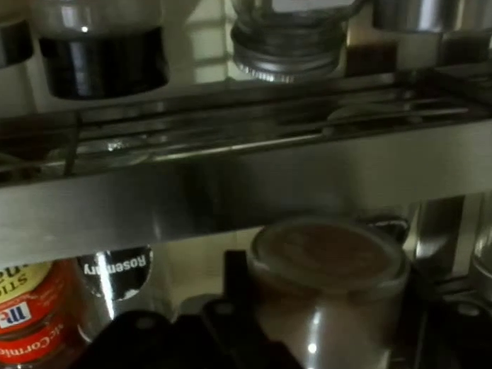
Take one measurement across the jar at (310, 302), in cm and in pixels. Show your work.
True span ~ 3.9 cm
Endpoints: (259, 291), (398, 321)
Span in pixels = sqrt((398 - 259)**2 + (321 - 291)**2) = 142 px
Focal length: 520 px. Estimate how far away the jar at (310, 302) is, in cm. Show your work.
Depth = focal length * true span / span in pixels = 520 * 3.9 / 142 = 14.3 cm
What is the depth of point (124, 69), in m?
0.172
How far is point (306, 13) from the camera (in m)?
0.176
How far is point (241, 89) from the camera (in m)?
0.229
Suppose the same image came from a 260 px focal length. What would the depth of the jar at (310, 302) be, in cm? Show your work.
Depth = focal length * true span / span in pixels = 260 * 3.9 / 142 = 7.1 cm
